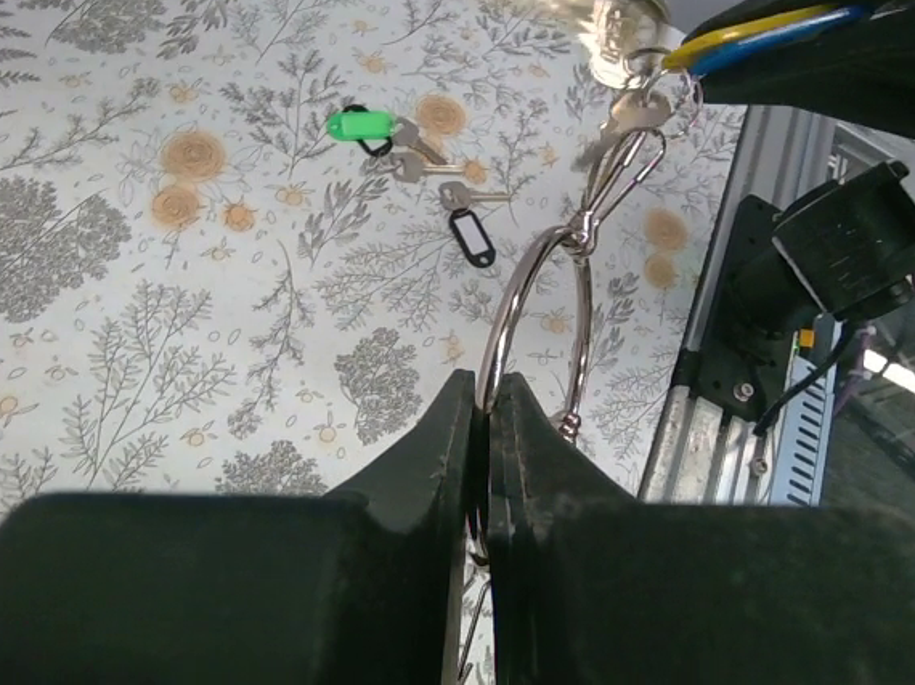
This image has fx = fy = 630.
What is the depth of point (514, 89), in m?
0.52
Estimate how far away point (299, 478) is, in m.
0.36
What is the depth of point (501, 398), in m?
0.12
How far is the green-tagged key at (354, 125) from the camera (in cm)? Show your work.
True span ≈ 4.8 cm
Opposite edges: (328, 127), (394, 124)
Apparent span = sqrt((394 - 328)^2 + (127 - 124)^2) = 66 px
Depth = focal length * true span / apparent span = 630 * 4.8 / 66 = 45.8 cm
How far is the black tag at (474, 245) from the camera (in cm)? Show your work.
True span ≈ 4.7 cm
Opposite edges: (457, 210), (486, 267)
Apparent span = sqrt((486 - 457)^2 + (267 - 210)^2) = 64 px
Depth = focal length * true span / apparent span = 630 * 4.7 / 64 = 46.3 cm
